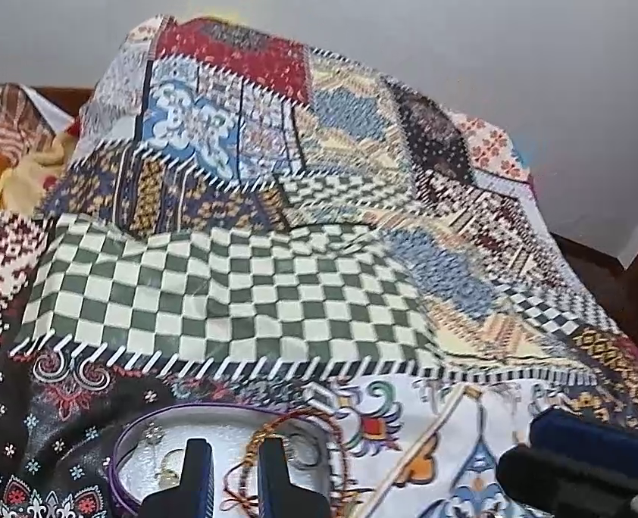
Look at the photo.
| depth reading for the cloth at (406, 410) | 252 mm |
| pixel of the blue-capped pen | Not in frame |
